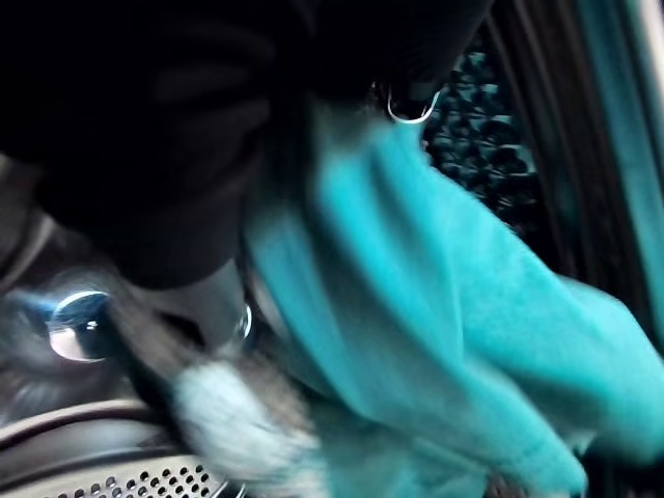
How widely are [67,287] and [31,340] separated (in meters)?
0.035

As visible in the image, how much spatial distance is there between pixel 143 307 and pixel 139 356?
0.57 inches

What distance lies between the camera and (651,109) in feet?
0.422

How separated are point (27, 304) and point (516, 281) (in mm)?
181

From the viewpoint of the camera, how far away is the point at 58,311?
5.43 inches

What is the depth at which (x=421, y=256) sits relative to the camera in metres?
0.078

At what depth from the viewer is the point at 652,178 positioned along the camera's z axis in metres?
0.139

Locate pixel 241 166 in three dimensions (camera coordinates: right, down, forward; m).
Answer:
(-0.014, -0.019, 0.064)

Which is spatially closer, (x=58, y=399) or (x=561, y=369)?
(x=561, y=369)

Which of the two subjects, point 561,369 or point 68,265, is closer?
point 561,369

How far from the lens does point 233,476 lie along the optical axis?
0.325ft

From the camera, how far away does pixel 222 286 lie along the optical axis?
0.088 m

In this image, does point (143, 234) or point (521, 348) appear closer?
point (143, 234)

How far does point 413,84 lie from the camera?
2.86 inches

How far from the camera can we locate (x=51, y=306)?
0.451 feet

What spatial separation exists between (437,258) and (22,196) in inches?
6.85

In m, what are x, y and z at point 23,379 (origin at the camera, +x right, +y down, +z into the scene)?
(-0.141, 0.055, 0.158)
